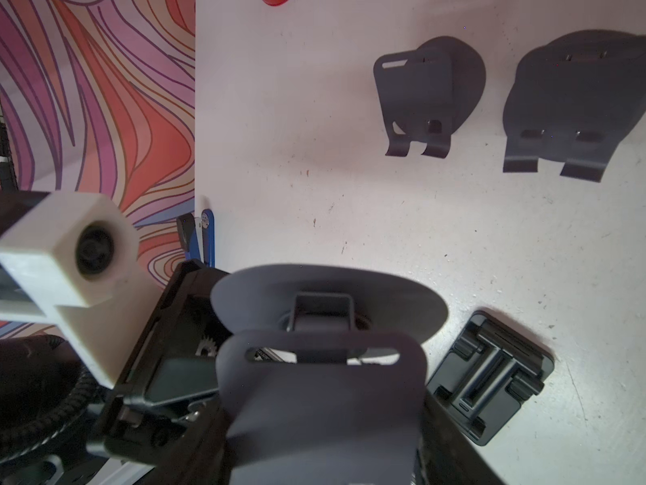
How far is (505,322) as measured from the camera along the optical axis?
256 mm

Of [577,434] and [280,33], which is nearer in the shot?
[577,434]

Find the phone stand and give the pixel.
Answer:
(319, 399)

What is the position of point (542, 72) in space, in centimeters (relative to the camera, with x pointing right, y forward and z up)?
(13.6, 16.6, 9.8)

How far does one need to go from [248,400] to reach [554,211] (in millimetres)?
266

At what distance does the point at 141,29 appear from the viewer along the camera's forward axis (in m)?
0.49

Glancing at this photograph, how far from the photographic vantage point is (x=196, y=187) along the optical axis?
0.57m

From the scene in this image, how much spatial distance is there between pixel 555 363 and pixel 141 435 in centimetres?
31.1

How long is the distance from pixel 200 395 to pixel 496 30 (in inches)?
13.04

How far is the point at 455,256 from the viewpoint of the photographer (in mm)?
275

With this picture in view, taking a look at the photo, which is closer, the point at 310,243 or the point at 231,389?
the point at 231,389

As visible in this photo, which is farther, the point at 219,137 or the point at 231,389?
the point at 219,137

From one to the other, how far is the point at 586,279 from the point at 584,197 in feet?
0.20

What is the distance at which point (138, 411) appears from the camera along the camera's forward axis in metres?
0.13

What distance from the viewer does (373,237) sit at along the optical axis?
33.0 cm

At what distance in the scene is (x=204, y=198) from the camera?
0.56 meters

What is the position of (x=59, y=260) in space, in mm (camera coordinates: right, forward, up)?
(-91, 94, -6)

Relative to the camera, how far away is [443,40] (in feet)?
0.84
